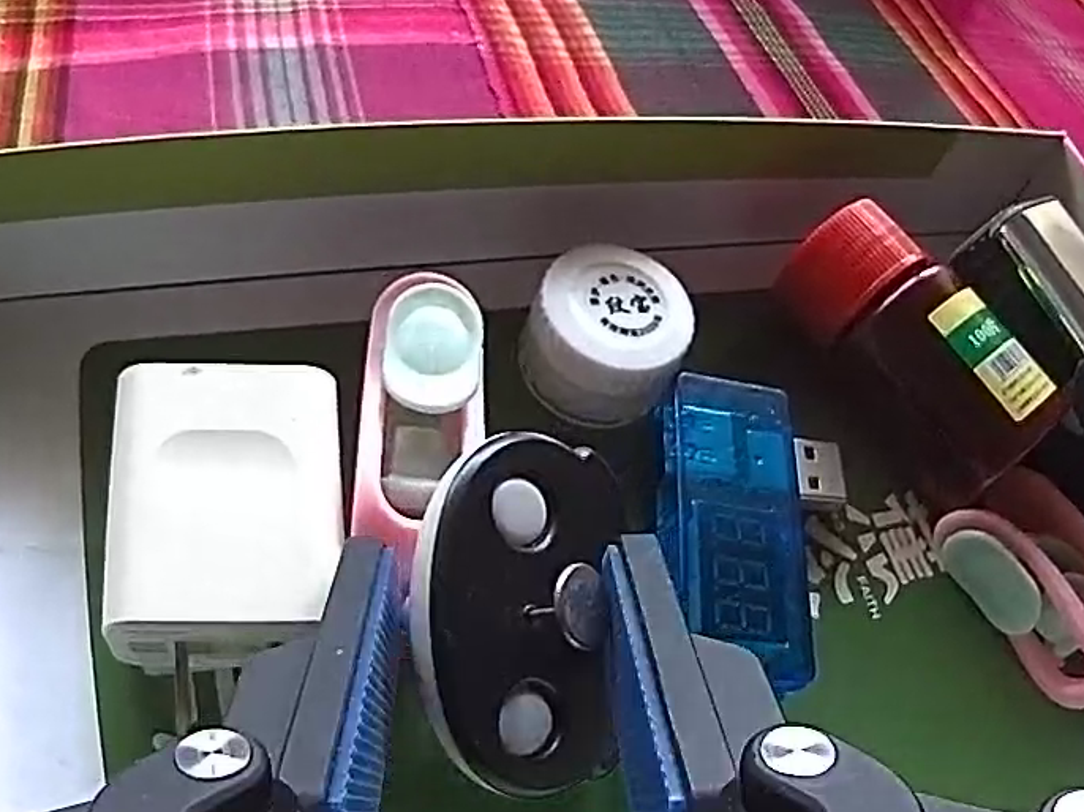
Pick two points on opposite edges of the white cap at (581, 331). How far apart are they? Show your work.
Real size ≈ 2.6 cm
Edge pixels: (528, 316), (681, 360)
Apparent size = √((681 - 528)² + (360 - 316)²) = 159 px
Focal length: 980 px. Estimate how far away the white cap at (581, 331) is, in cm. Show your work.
Depth = focal length × real size / apparent size = 980 × 2.6 / 159 = 16.0 cm
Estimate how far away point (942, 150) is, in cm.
19.2
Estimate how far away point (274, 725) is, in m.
0.083
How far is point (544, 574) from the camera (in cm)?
11.5
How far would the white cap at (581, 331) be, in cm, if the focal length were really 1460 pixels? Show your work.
Depth = focal length × real size / apparent size = 1460 × 2.6 / 159 = 23.9 cm
